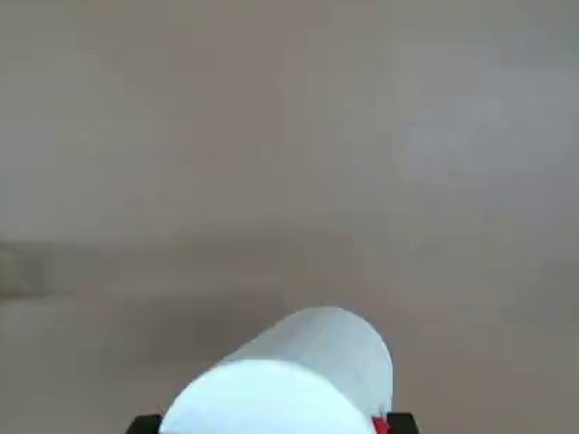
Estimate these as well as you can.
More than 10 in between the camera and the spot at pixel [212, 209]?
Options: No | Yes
Yes
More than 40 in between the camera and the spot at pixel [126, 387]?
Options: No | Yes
No
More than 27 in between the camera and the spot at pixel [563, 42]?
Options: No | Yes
No
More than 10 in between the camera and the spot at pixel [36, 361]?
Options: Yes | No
Yes
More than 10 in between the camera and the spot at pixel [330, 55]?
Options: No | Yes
Yes
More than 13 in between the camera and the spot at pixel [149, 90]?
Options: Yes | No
Yes
